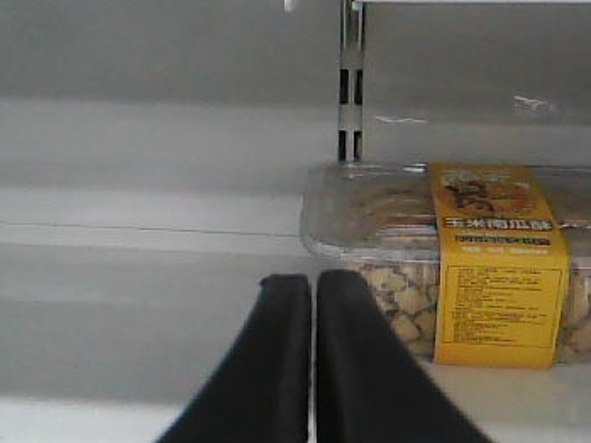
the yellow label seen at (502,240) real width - 7 centimeters
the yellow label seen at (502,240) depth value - 50 centimeters
